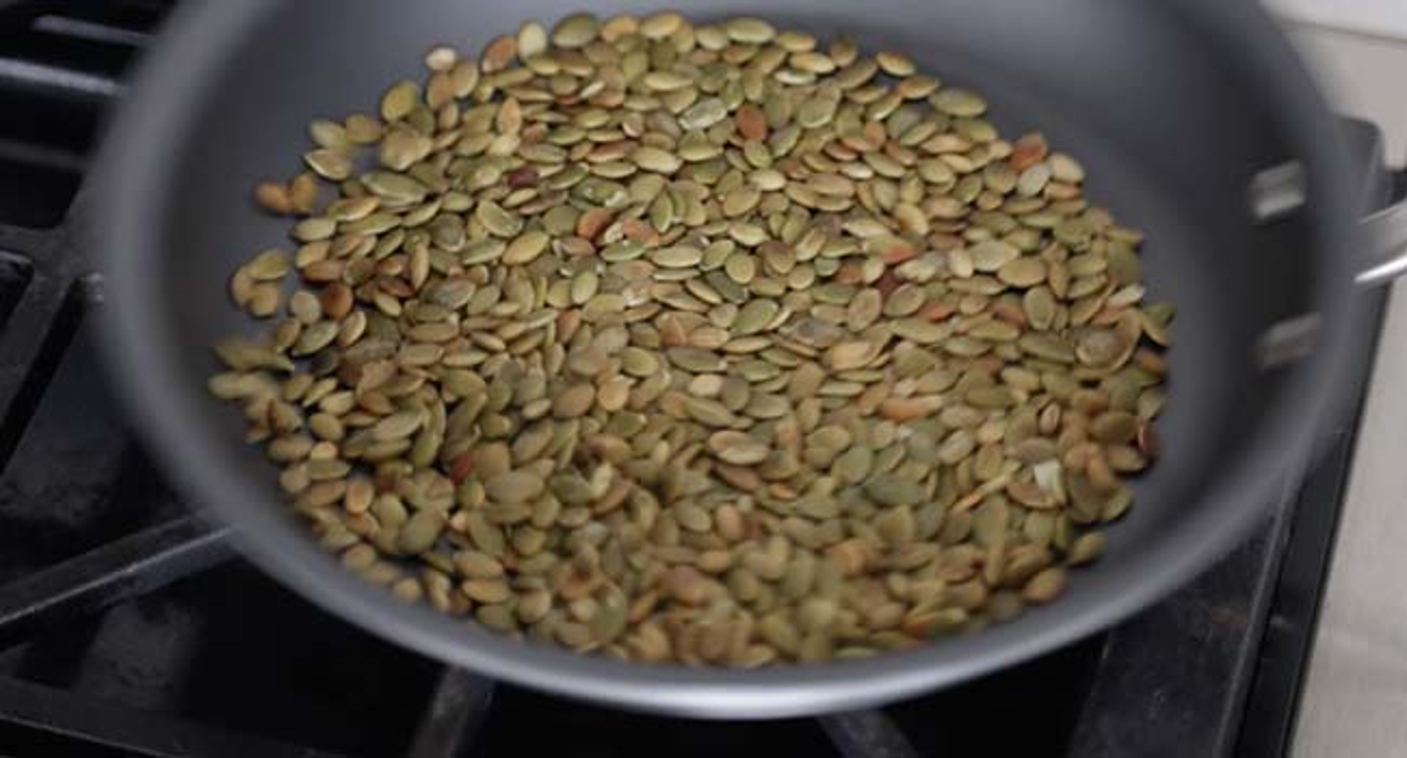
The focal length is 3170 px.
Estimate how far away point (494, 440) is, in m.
0.65
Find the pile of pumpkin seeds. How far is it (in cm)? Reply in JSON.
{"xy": [698, 345], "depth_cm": 67.0}
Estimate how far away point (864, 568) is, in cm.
63.2
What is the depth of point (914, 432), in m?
0.66
